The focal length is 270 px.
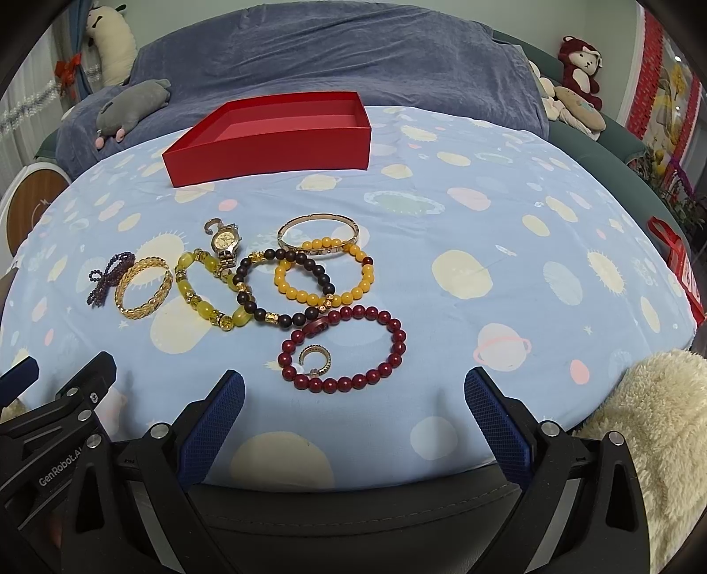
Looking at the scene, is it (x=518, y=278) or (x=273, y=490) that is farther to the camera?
(x=518, y=278)

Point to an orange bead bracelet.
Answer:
[336, 301]

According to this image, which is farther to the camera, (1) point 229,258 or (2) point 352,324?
(1) point 229,258

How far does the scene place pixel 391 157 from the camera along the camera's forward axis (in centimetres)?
30.2

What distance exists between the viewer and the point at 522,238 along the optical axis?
0.722 ft

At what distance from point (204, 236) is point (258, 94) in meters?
0.928

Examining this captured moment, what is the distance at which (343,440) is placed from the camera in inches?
4.74

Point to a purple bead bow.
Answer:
(108,276)

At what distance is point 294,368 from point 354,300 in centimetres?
5.7

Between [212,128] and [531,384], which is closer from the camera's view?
[531,384]

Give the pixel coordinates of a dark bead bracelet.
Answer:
[283, 292]

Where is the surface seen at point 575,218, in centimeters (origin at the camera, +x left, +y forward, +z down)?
(-28.5, 25.9, -10.2)

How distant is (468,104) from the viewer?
81.1 cm

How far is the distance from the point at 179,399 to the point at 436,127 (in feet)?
1.697

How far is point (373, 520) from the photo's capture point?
0.095 meters

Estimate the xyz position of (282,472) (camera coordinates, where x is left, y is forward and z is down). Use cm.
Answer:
(3.5, 10.9, 8.4)

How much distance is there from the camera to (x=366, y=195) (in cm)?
24.4

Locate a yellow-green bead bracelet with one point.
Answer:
(203,292)

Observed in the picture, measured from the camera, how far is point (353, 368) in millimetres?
145

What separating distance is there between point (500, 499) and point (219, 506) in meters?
0.141

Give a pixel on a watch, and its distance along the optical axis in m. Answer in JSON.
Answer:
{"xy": [224, 243], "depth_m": 0.183}

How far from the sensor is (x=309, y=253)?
191mm

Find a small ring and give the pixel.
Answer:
(315, 360)
